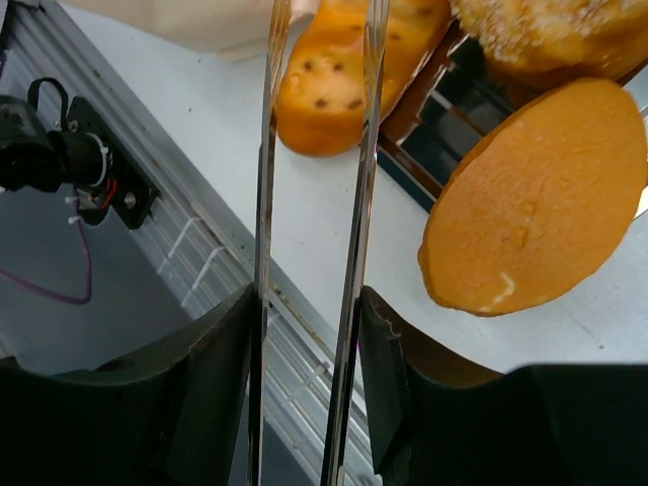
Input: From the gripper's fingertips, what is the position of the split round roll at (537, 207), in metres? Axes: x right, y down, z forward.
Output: 0.124, -0.040, 0.069
